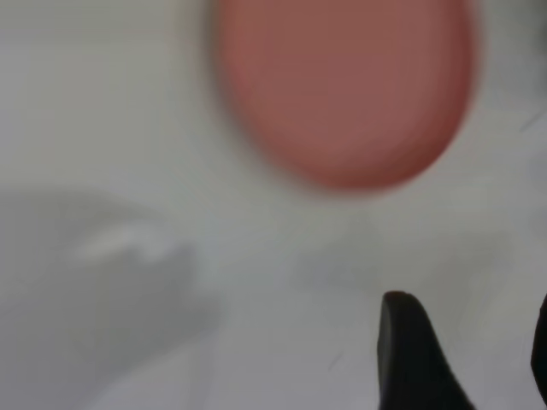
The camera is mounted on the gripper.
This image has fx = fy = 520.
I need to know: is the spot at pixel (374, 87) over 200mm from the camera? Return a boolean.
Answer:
True
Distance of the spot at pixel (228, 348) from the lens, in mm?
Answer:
The camera sees the spot at pixel (228, 348) at a depth of 352mm.
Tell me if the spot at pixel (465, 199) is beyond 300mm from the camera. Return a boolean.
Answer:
True
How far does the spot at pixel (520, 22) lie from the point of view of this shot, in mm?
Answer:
Measured from the camera, the spot at pixel (520, 22) is 454mm away.
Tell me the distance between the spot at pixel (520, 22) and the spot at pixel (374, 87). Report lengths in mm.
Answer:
The 3D distance between the spot at pixel (520, 22) and the spot at pixel (374, 87) comes to 160mm.
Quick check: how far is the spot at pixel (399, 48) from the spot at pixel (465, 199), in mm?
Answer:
The distance of the spot at pixel (399, 48) from the spot at pixel (465, 199) is about 133mm.
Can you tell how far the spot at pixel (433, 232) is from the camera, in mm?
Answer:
The spot at pixel (433, 232) lies at roughly 419mm from the camera.
